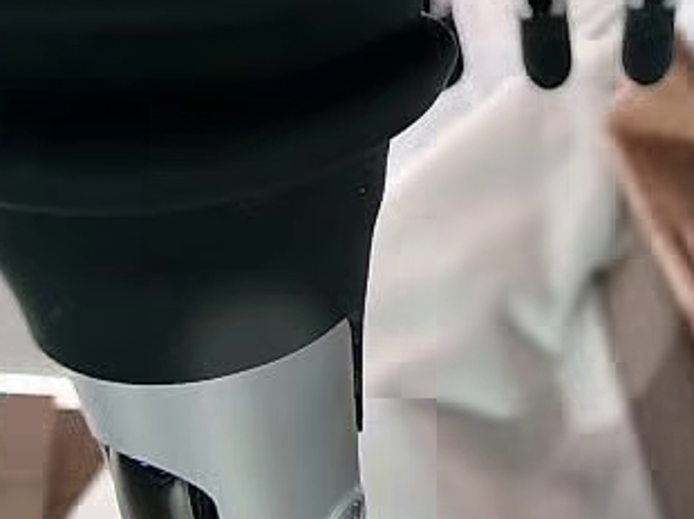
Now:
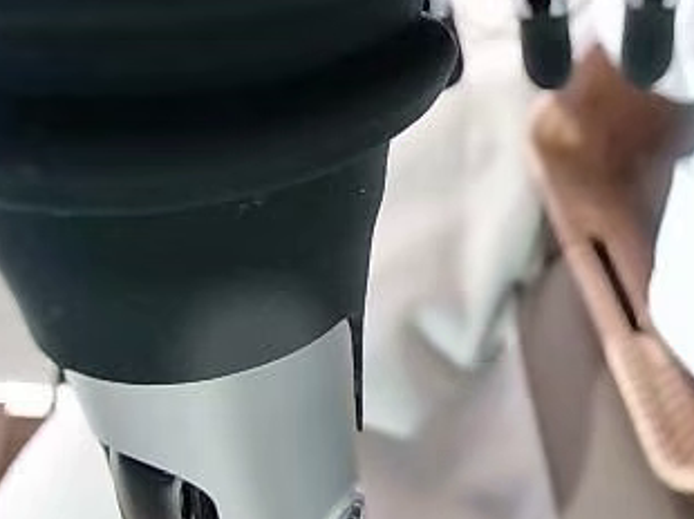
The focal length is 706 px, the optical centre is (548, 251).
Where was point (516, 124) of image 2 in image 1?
[590, 117]
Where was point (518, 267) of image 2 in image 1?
[600, 255]
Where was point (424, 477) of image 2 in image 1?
[522, 454]
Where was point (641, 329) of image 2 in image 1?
out of view
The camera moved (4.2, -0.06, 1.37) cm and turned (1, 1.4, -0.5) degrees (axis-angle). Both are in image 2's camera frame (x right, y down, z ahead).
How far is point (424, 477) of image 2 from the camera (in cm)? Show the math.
Same point in image 1: (522, 454)
Lens distortion: small
With the camera's turn undone = (522, 454) rotated by (-1, -1.4, 0.5) degrees = (503, 467)
Parallax in x = 503 − 424 = 79 px
Pixels from centre = 503 − 548 = -45 px
Depth = (focal length × move right − pixels from centre × move ahead) ÷ parallax = (706 × 4.2 − (-45) × 1.37) ÷ 79 = (2965.2 − (-61.65)) ÷ 79 = 3026.85 ÷ 79 = 38.3 cm
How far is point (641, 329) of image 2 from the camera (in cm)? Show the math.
Same point in image 1: out of view, so can't triangulate
Estimated depth ≈ 41.9 cm
